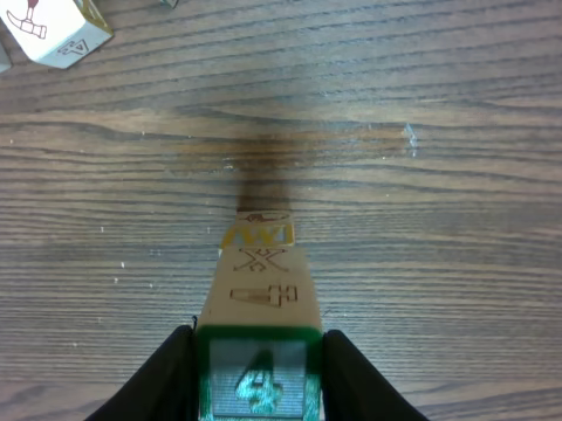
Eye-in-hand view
(1) Give the 3D distance separating point (269, 164) and point (175, 119). Tell me briefly.
Solution: Roughly 5 centimeters.
(2) Say the depth of point (175, 119). Tell me briefly.
Solution: 19 centimeters from the camera.
(3) How far would I have to move to get from point (151, 309) to point (549, 116) in a straight line? Tell me briefly.
Solution: Somewhere around 24 centimeters.
(4) What's the distance from my viewpoint to point (292, 227)? Answer in a sentence.
Solution: I'd say 17 centimeters.
(5) Length of the straight line joining point (354, 108) and point (292, 227)? Tell me briefly.
Solution: Around 7 centimeters.
(6) Depth reading at point (549, 116)? Tell me briefly.
Solution: 19 centimeters.
(7) i need the depth for point (403, 109)
Answer in a sentence.
Solution: The camera is 19 centimeters from point (403, 109).
(8) So how far away from us is point (151, 309) in this picture? Answer in a sentence.
Solution: The camera is 22 centimeters from point (151, 309).
